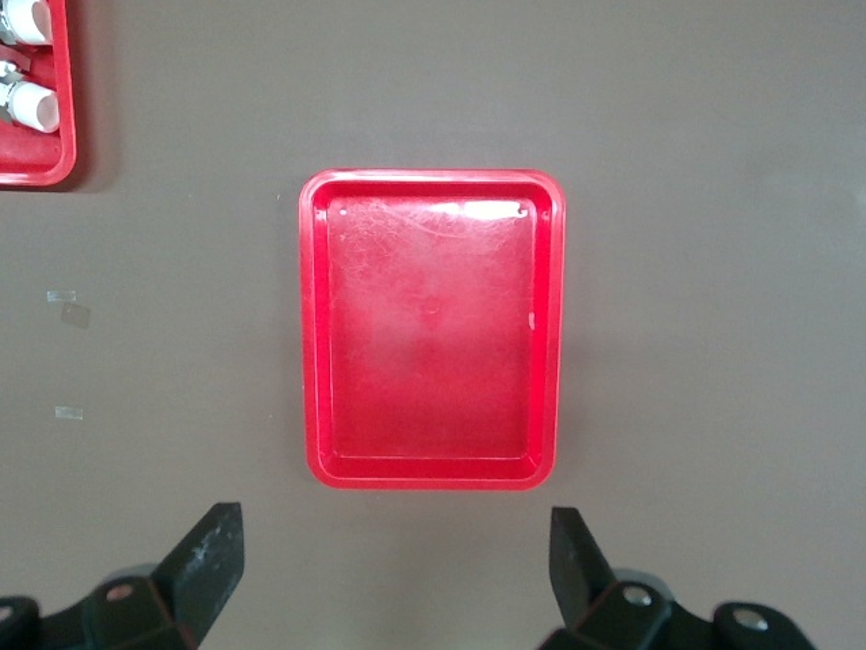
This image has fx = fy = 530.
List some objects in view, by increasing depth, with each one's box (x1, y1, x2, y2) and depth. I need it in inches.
red plastic tray: [0, 0, 77, 187]; 21.2 in
red plastic tray: [299, 169, 566, 489]; 22.1 in

